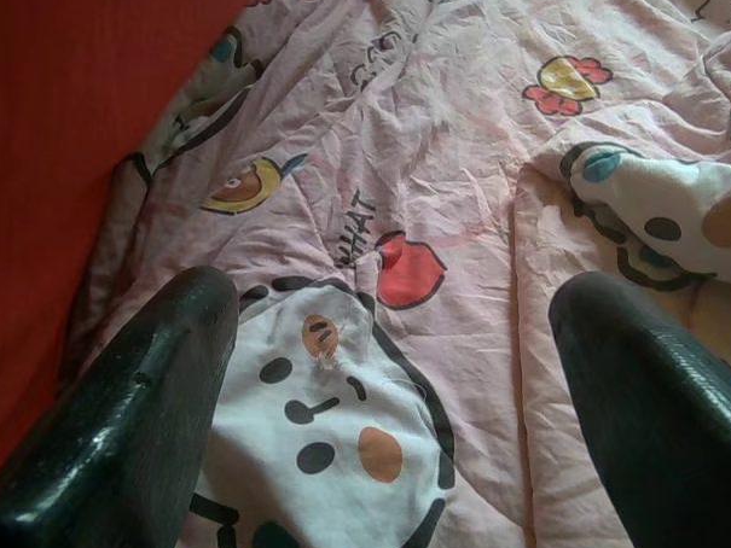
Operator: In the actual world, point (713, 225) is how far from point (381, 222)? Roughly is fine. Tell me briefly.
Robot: Looks like 228 millimeters.
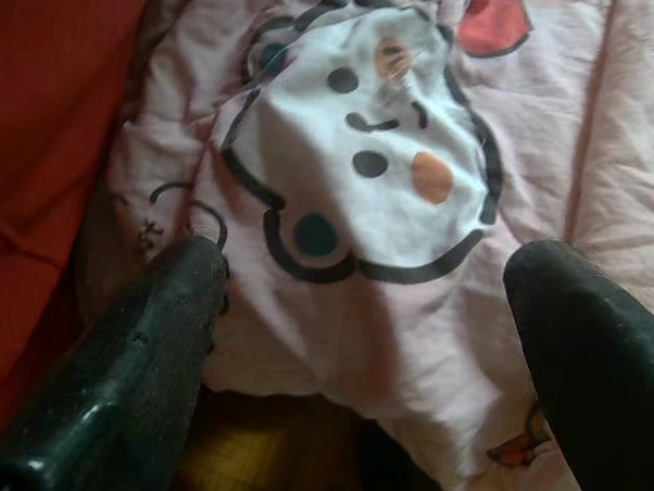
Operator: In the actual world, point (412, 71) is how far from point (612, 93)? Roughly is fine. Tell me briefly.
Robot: Looks like 132 millimeters.
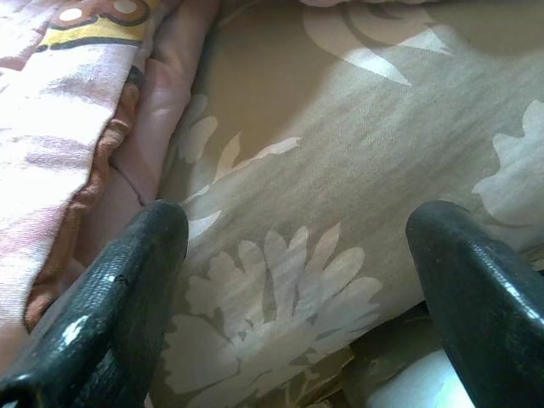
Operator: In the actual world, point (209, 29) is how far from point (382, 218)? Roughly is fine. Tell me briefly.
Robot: Looks like 142 millimeters.
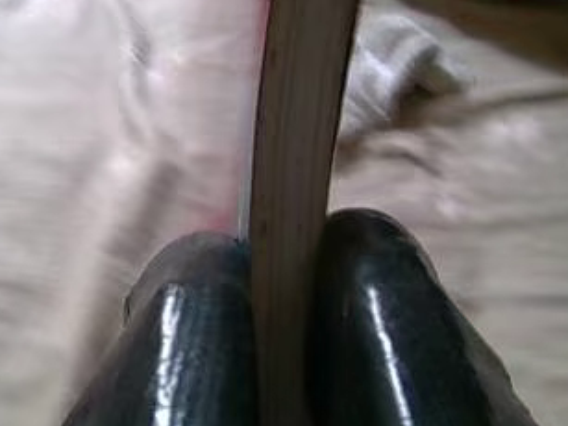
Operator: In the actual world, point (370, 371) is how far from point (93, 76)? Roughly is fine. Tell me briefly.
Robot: Looks like 700 millimeters.
